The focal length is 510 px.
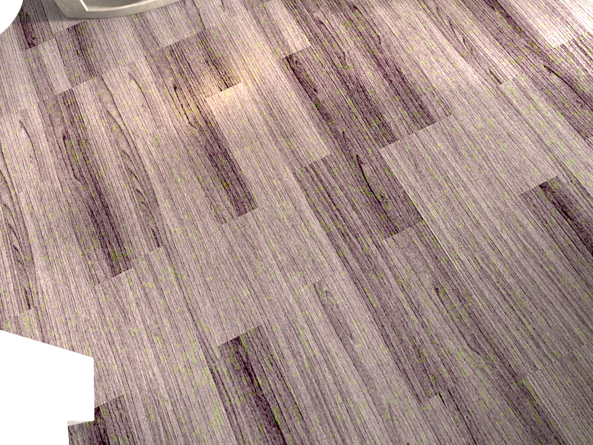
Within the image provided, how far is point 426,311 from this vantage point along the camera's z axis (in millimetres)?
1220

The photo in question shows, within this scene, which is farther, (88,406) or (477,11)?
(477,11)

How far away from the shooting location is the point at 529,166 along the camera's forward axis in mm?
1345

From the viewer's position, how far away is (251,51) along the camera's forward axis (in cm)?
160

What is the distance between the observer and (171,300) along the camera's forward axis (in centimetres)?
130

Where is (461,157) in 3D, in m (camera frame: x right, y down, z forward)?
(0.44, -0.12, 1.38)

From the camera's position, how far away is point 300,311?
125 centimetres

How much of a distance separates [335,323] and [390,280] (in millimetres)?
171

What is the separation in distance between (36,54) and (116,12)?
0.97 feet

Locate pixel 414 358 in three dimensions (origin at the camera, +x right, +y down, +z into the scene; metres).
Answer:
(0.27, 0.36, 1.18)

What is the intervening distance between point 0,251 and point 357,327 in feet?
3.25

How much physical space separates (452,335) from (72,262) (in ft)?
3.25

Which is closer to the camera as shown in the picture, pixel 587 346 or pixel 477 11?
pixel 587 346

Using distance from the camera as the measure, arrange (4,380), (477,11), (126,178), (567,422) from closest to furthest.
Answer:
(4,380), (567,422), (126,178), (477,11)

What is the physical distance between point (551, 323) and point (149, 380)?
950mm

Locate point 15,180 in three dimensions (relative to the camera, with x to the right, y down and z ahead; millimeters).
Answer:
(-819, -65, 1498)

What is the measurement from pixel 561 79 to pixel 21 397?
1512mm

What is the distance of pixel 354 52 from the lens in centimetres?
156

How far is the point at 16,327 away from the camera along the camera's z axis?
1.31 meters

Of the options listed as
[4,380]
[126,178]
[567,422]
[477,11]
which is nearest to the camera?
[4,380]

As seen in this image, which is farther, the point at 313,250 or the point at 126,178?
the point at 126,178

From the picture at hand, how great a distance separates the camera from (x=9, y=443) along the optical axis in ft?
2.64

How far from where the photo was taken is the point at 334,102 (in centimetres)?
149
